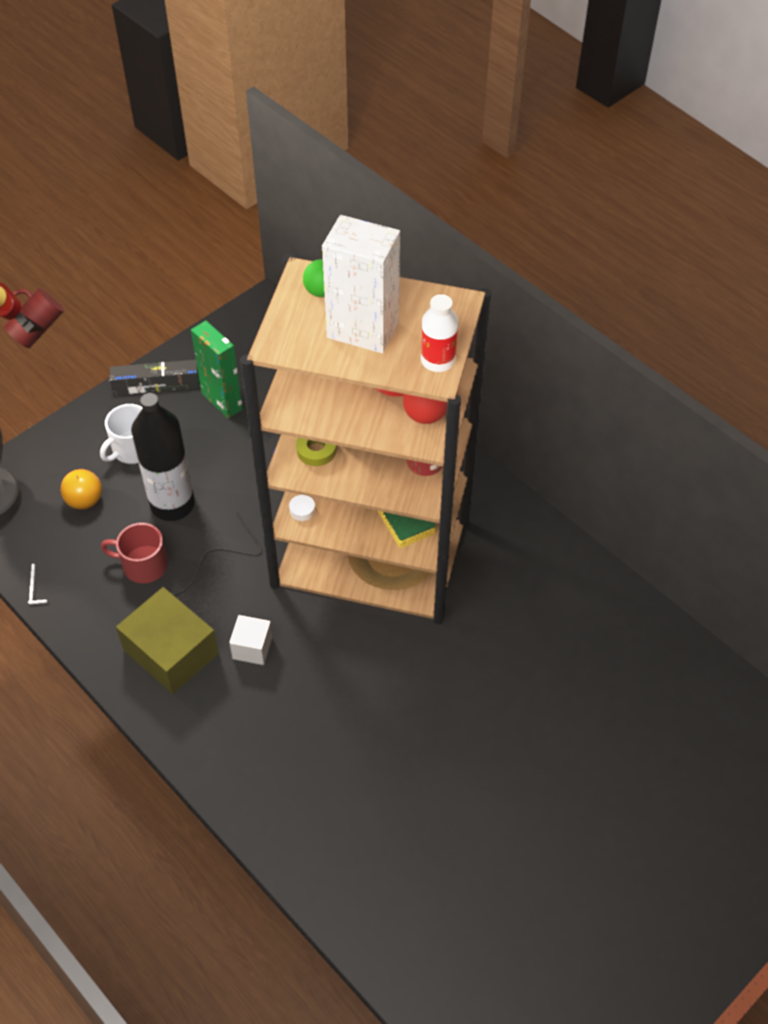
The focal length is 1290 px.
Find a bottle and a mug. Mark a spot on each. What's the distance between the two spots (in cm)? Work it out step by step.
Bottle: at (162, 460), depth ≈ 234.1 cm
Mug: at (37, 313), depth ≈ 265.7 cm
Offset in the image plane ≈ 44.5 cm
Depth offset = 265.7 − 234.1 = 31.6 cm
Straight-line distance = √(offset in the image plane² + depth offset²) = √(44.5² + 31.6²) = 54.6 cm
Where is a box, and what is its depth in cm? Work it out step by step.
Location: (361, 283)
Edges: (324, 283), (398, 284)
Span in the image = √((398 − 324)² + (284 − 283)²) = 74 px
True span ≈ 10.7 cm
Distance = focal length × true span / span in the image = 1290 × 10.7 / 74 = 186.5 cm
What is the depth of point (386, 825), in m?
2.139
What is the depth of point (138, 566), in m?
2.366
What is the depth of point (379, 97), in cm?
437.2
